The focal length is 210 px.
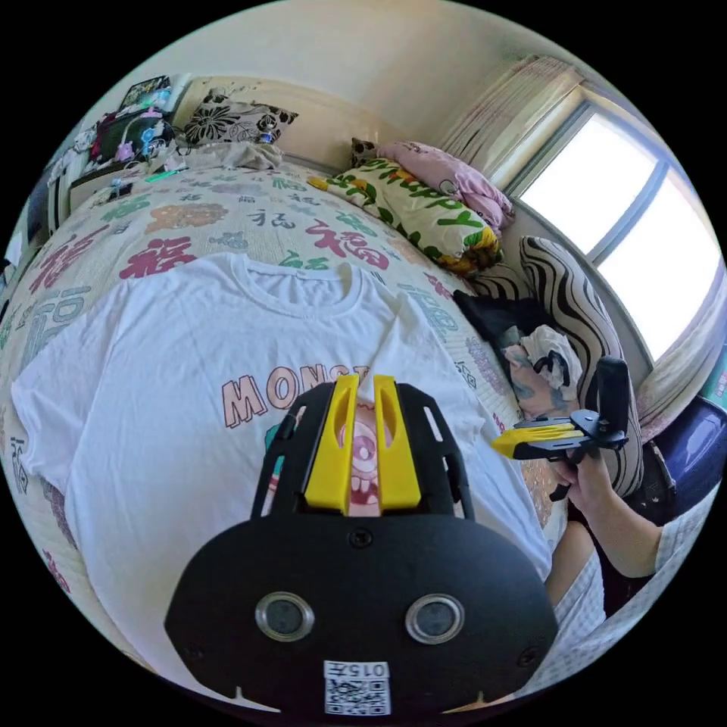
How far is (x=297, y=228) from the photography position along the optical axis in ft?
1.229

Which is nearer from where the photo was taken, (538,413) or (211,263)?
(211,263)

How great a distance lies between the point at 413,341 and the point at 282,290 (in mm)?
203

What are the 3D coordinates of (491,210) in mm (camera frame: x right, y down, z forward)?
(558, -729, 695)

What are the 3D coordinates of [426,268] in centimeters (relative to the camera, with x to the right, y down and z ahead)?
(18.5, -32.8, 61.8)

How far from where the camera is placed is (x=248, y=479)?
13.1 centimetres

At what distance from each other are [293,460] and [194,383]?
143 mm

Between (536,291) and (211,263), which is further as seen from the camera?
(536,291)

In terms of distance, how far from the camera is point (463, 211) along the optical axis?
2.101 feet

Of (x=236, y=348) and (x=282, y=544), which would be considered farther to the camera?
(x=236, y=348)

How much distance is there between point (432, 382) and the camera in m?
0.291

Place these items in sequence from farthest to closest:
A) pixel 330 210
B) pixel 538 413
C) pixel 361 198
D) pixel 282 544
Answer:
pixel 361 198 > pixel 330 210 > pixel 538 413 > pixel 282 544

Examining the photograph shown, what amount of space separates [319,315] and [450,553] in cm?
25.5

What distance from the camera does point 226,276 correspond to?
0.215 metres

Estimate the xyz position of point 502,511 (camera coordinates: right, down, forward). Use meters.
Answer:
(0.188, 0.198, 0.223)

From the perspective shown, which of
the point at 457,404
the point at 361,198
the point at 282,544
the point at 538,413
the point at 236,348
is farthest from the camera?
the point at 361,198

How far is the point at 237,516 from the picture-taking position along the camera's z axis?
11.2cm

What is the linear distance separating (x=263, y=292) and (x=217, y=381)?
127 millimetres

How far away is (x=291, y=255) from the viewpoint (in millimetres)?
304

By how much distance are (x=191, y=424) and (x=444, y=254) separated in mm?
825

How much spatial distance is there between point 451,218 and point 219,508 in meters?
0.947

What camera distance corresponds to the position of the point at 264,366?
185mm

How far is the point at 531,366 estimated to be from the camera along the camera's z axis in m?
0.438
